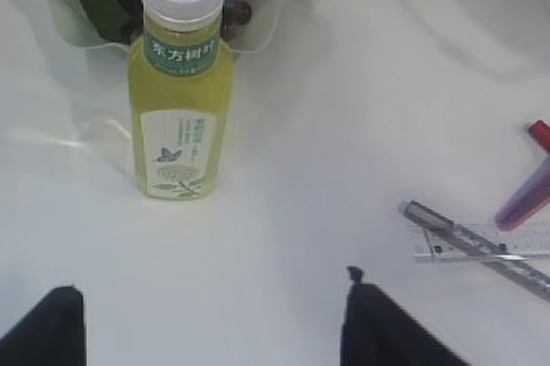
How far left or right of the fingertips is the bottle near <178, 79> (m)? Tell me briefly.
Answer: From here, 0.017 meters to the left.
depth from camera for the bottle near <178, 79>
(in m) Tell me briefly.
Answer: About 0.349 meters from the camera.
